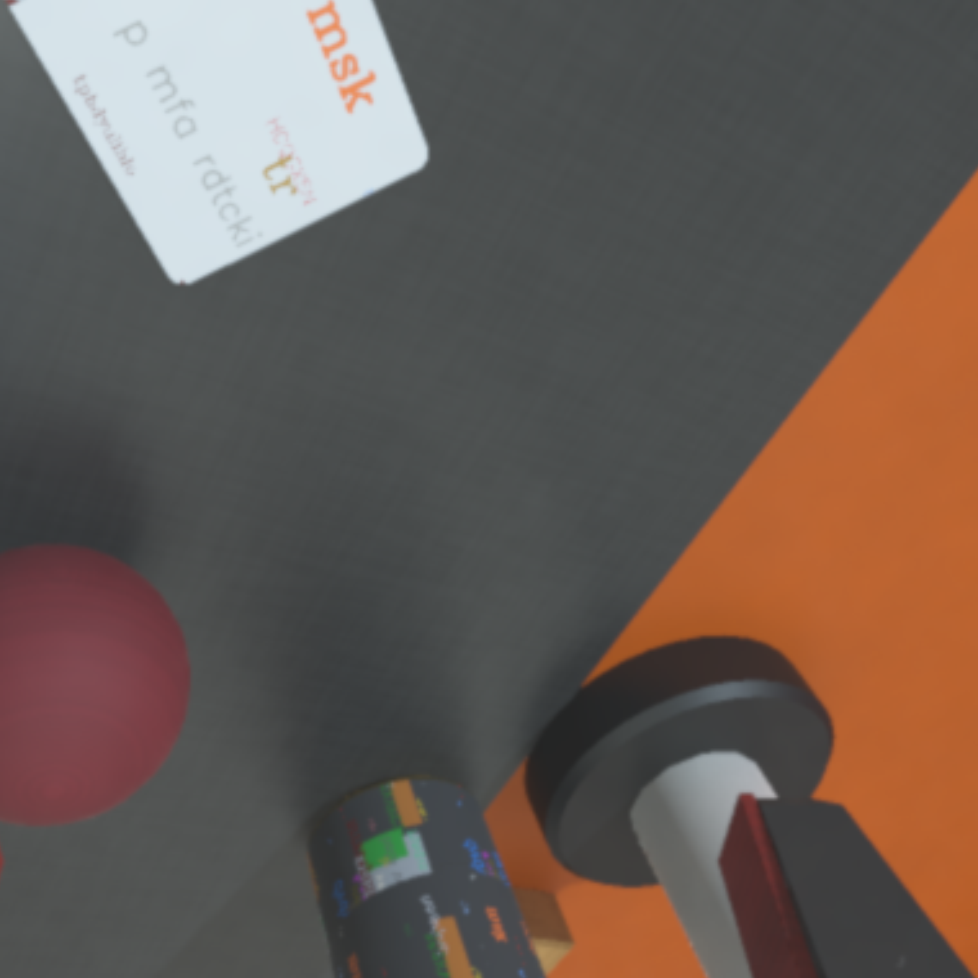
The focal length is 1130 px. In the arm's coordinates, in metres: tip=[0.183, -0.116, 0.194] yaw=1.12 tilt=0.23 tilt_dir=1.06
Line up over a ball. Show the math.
Ball: at (68, 683)
Going straight down, the gripper lands at: (190, 217)
Offset right in the image ≈ -0.034 m
Offset up in the image ≈ -0.066 m
Image right, in the arm's axes = (cos(yaw), sin(yaw)) = (cos(1.12), sin(1.12)) = (0.436, 0.900)
Image up, in the arm's axes = (-sin(yaw), cos(yaw)) = (-0.900, 0.436)
Move = offset right × image right + offset up × image up = -0.034 × (0.436, 0.900) + (-0.066) × (-0.900, 0.436) = (0.045, -0.059) m
Target = tip + move = (0.183, -0.116) + (0.045, -0.059) = (0.228, -0.175) m
Distance to move = √(0.045² + (-0.059)²) = 0.074 m
Already lined up (within 0.02 m)? 0.074 ≥ 0.02, so no
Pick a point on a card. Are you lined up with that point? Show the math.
Card: at (204, 52)
Going straight down, the gripper lands at: (190, 217)
Offset right in the image ≈ 0.005 m
Offset up in the image ≈ 0.029 m
Image right, in the arm's axes = (cos(yaw), sin(yaw)) = (cos(1.12), sin(1.12)) = (0.436, 0.900)
Image up, in the arm's axes = (-sin(yaw), cos(yaw)) = (-0.900, 0.436)
Move = offset right × image right + offset up × image up = 0.005 × (0.436, 0.900) + 0.029 × (-0.900, 0.436) = (-0.024, 0.017) m
Target = tip + move = (0.183, -0.116) + (-0.024, 0.017) = (0.159, -0.099) m
Distance to move = √((-0.024)² + 0.017²) = 0.029 m
Lined up (within 0.02 m)? 0.029 ≥ 0.02, so no
